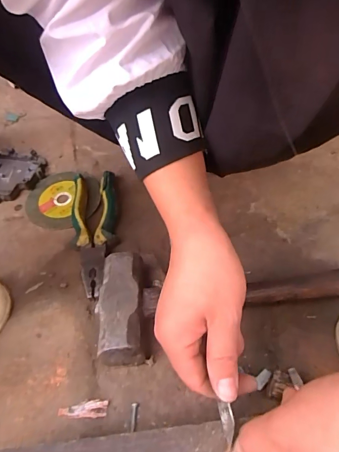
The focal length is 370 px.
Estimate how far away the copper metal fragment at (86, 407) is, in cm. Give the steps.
Edge pixels: (58, 409), (107, 409)
Real size parallel to the image plane ≈ 4.3 cm
Apparent size = 107 − 58 = 49 px
Distance from the camera = focal length × real size / apparent size = 370 × 4.3 / 49 = 32.5 cm
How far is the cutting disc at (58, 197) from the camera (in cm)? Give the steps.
Edge pixels: (26, 200), (100, 200)
Real size parallel to the image plane ≈ 10.3 cm
Apparent size = 100 − 26 = 74 px
Distance from the camera = focal length × real size / apparent size = 370 × 10.3 / 74 = 51.5 cm
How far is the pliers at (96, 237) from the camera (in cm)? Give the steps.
Edge pixels: (85, 179), (85, 293)
Real size parallel to the image plane ≈ 14.1 cm
Apparent size = 293 − 179 = 114 px
Distance from the camera = focal length × real size / apparent size = 370 × 14.1 / 114 = 45.8 cm
